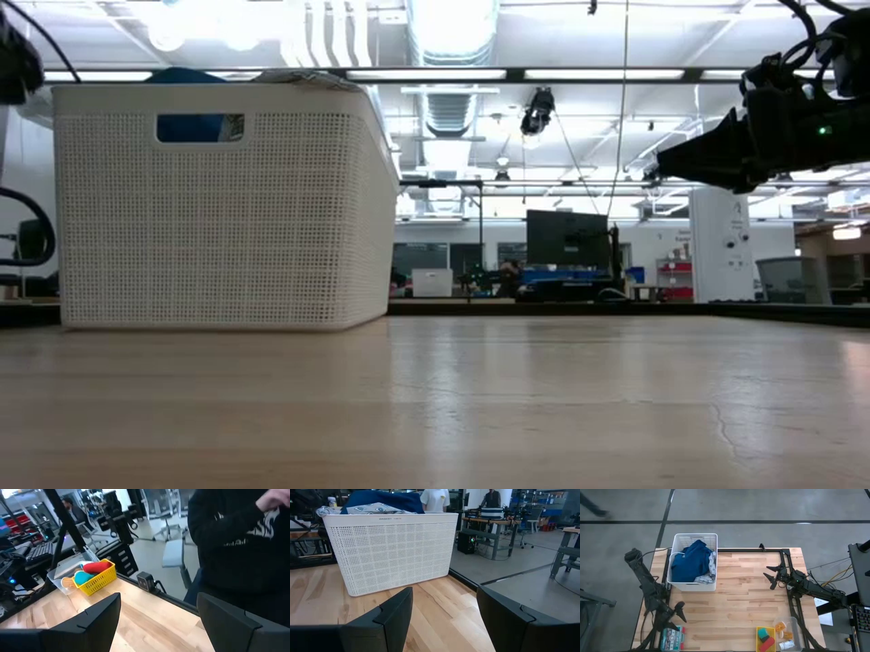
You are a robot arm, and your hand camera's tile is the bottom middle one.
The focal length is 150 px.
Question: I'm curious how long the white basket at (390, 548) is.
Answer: 13.0 inches

